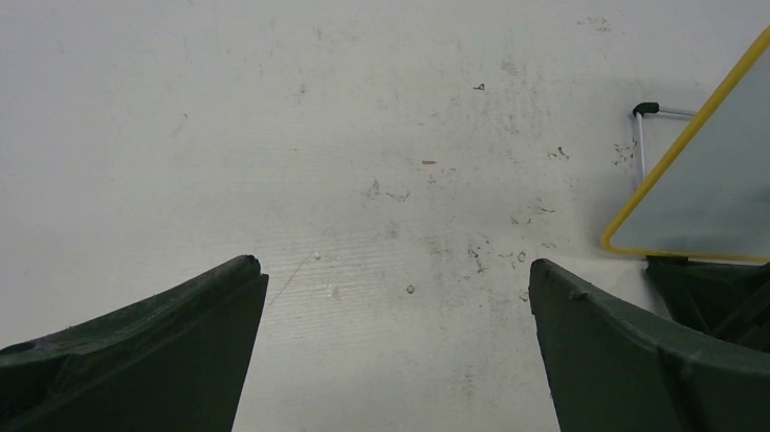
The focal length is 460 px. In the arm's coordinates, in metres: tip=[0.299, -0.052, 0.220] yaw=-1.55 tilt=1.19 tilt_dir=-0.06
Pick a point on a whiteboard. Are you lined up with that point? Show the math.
Whiteboard: at (746, 194)
Where the gripper would land if lowered straight down: (352, 315)
Offset right in the image ≈ 0.275 m
Offset up in the image ≈ 0.085 m
Image right, in the arm's axes = (cos(yaw), sin(yaw)) = (cos(-1.55), sin(-1.55)) = (0.021, -1.000)
Image up, in the arm's axes = (-sin(yaw), cos(yaw)) = (1.000, 0.021)
Move = offset right × image right + offset up × image up = 0.275 × (0.021, -1.000) + 0.085 × (1.000, 0.021) = (0.091, -0.273) m
Target = tip + move = (0.299, -0.052) + (0.091, -0.273) = (0.390, -0.325) m
Distance to move = √(0.091² + (-0.273)²) = 0.288 m
Lined up (within 0.02 m)? 0.288 ≥ 0.02, so no
